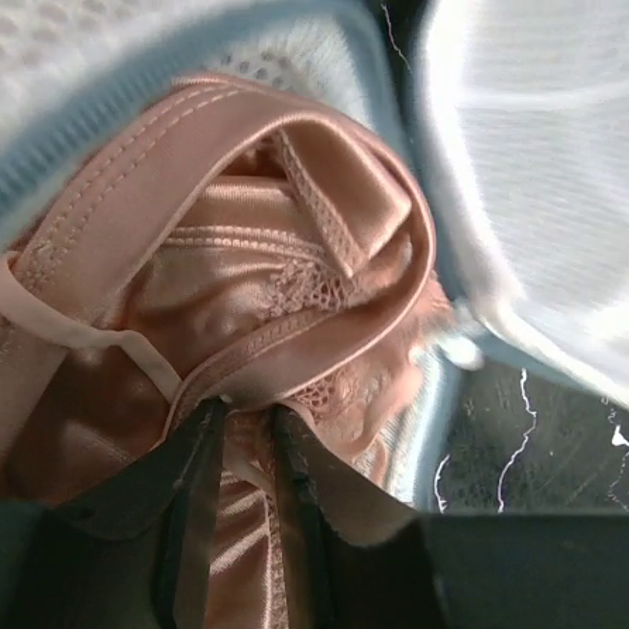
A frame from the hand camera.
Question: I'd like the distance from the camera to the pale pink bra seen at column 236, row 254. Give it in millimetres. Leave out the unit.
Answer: 128

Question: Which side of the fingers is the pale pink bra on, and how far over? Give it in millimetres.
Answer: 2 left

